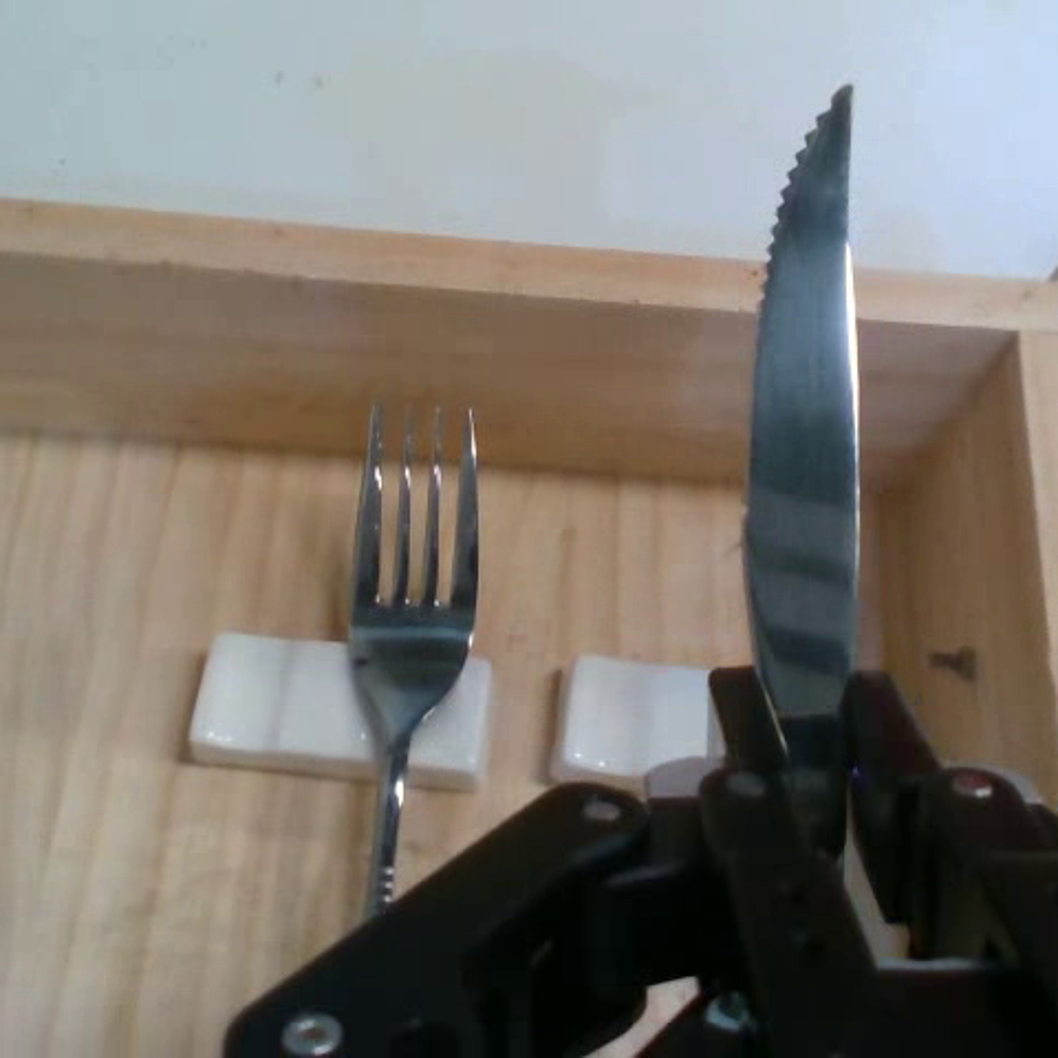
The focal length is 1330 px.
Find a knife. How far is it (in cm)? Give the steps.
Pixel: (803, 441)
Opposite edges: (748, 472), (858, 472)
Size in the image = 858 - 748 = 110 px
Actual size ≈ 1.5 cm
Distance = focal length × actual size / size in the image = 1330 × 1.5 / 110 = 18.1 cm
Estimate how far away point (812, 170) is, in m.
0.174
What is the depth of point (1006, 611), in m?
0.309
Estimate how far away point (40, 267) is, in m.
0.319
